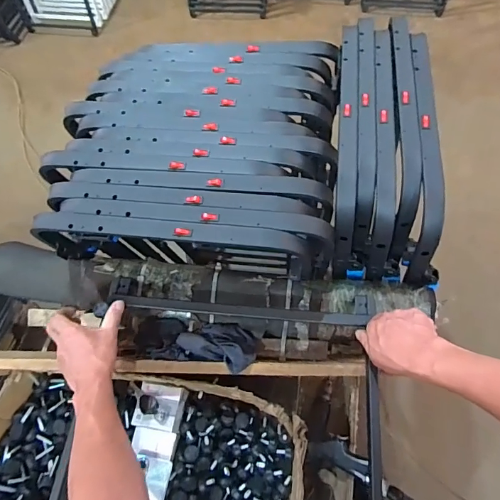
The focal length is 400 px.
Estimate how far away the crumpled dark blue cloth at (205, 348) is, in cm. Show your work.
Endpoints: (137, 331), (257, 353)
Actual span ≈ 22.9 cm
Span in pixels = sqrt((257 - 137)^2 + (353 - 331)^2) = 122 px
Depth = focal length * actual span / span in pixels = 400 * 22.9 / 122 = 75.1 cm
